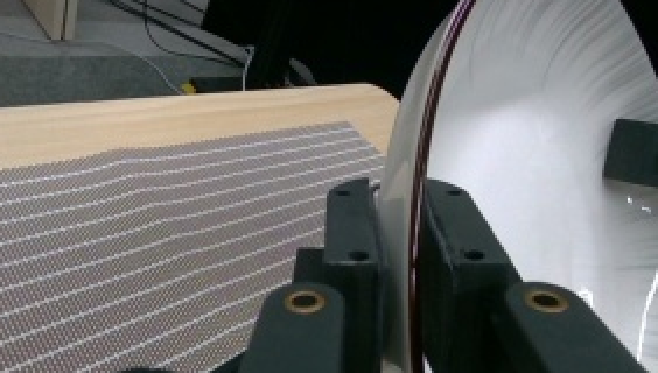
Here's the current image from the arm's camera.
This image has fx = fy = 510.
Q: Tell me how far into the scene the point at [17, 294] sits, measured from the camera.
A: About 9.1 inches
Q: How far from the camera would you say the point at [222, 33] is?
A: About 64.7 inches
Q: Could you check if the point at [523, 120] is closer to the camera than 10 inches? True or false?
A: True
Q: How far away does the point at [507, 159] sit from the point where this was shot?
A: About 7.0 inches
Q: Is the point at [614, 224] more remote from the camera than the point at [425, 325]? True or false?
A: True
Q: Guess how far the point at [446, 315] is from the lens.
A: About 3.0 inches
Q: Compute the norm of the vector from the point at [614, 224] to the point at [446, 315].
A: About 6.3 inches
